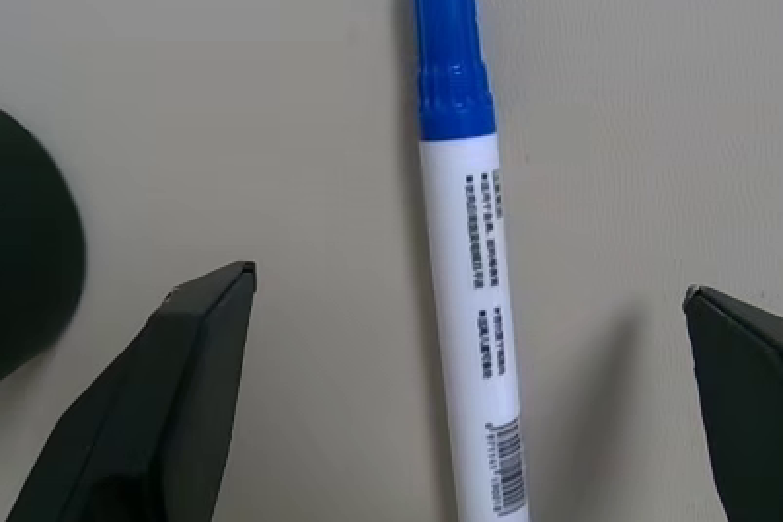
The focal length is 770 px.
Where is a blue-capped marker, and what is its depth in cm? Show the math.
Pixel: (476, 335)
Edge pixels: (433, 285), (508, 278)
Size in pixels = sqrt((508 - 433)**2 + (285 - 278)**2) = 75 px
True size ~ 1.4 cm
Distance = focal length * true size / size in pixels = 770 * 1.4 / 75 = 14.4 cm
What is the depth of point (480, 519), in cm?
15.9
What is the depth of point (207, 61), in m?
0.153
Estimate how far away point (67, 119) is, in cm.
16.1
